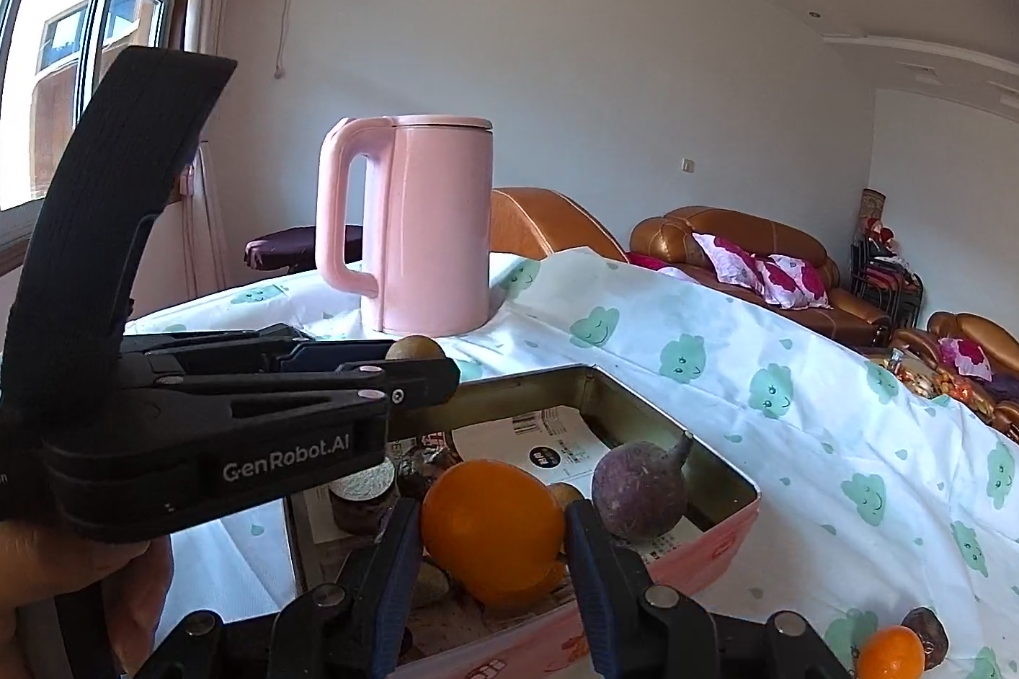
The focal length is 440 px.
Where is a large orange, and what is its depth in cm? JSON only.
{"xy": [491, 520], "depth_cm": 10.4}
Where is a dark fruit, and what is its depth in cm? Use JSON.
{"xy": [638, 481], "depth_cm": 19.2}
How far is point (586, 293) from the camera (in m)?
0.457
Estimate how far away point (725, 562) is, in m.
0.181
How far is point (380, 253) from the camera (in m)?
0.393
